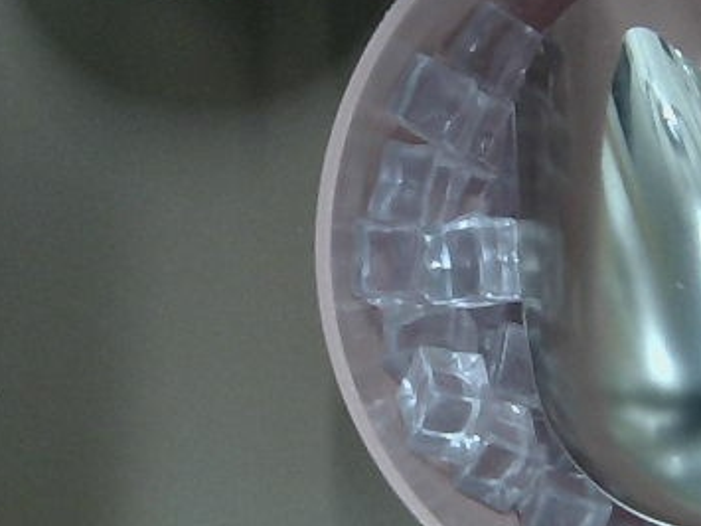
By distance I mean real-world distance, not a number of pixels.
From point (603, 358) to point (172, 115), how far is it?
16.7 centimetres

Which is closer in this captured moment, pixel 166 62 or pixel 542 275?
pixel 542 275

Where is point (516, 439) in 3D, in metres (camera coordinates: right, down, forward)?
(0.046, 0.049, 0.253)

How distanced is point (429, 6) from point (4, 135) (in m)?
0.158

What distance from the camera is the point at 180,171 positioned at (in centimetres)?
31.3

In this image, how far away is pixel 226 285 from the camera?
0.314 meters

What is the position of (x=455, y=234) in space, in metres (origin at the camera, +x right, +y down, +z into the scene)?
(0.030, -0.008, 0.262)

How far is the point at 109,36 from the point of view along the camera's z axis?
0.312 metres

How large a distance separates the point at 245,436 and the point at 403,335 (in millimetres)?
85

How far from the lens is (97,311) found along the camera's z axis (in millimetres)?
312

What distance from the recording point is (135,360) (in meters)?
0.313

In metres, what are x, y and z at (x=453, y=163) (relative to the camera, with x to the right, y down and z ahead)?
(0.030, -0.029, 0.266)

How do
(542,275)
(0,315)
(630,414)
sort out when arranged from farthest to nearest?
(0,315), (542,275), (630,414)

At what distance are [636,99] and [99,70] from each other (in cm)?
17.7

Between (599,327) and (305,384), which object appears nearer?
(599,327)

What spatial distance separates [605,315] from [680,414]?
0.099 feet

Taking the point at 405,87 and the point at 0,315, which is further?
the point at 0,315

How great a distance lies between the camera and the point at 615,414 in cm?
22.9

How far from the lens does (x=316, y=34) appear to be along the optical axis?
315 millimetres

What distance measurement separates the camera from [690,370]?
0.727ft

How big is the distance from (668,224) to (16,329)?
0.212m

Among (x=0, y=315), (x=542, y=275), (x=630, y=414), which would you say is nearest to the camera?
(x=630, y=414)

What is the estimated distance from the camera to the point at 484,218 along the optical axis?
263mm
